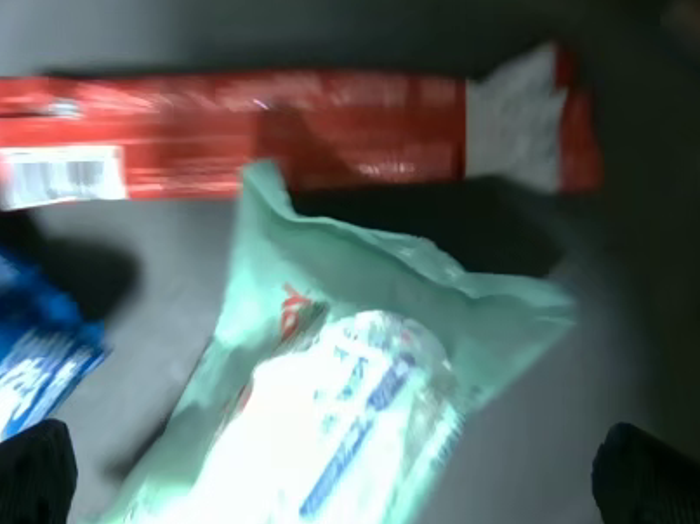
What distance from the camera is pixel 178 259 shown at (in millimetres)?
146

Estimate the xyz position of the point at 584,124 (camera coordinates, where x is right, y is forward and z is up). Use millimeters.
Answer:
(55, 133, 32)

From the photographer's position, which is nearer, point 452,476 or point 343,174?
point 343,174

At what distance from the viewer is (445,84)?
0.127 metres

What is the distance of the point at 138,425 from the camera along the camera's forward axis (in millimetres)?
158

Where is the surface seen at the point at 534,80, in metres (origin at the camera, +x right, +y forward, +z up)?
(0.042, 0.129, 0.041)

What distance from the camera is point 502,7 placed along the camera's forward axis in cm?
12.9

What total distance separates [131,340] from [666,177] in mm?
143

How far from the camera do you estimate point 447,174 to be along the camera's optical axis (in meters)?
0.131

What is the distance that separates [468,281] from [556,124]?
4.2cm

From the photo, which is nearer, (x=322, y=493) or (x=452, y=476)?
(x=322, y=493)

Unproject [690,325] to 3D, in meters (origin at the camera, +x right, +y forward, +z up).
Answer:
(0.087, 0.147, -0.016)

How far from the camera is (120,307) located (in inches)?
5.87

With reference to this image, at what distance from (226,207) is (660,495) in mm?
107

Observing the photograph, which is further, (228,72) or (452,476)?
(452,476)

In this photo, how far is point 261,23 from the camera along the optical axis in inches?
5.13

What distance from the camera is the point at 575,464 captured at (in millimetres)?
157

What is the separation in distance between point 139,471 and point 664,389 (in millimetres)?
139

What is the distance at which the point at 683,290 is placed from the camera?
0.145m

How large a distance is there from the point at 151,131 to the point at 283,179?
0.110ft

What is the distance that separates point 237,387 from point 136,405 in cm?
4.4
